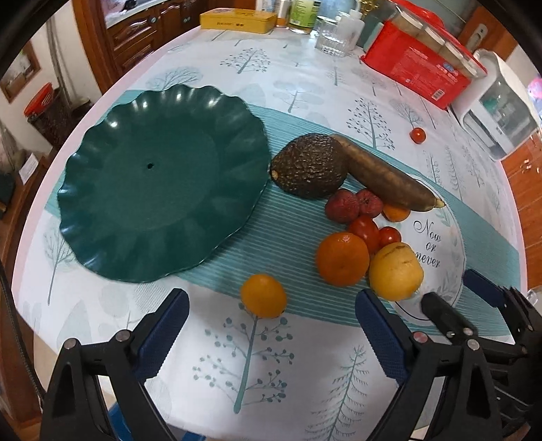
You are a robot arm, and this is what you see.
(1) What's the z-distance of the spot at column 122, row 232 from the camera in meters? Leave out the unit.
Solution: 0.168
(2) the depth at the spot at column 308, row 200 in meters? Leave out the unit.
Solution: 0.215
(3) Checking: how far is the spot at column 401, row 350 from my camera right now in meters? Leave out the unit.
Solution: 0.059
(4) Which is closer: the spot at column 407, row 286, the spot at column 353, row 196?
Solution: spot at column 407, row 286
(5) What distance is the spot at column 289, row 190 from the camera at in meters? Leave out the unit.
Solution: 0.194
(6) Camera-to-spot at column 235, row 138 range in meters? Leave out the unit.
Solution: 0.215
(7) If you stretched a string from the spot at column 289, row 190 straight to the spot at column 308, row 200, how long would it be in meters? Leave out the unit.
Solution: 0.031
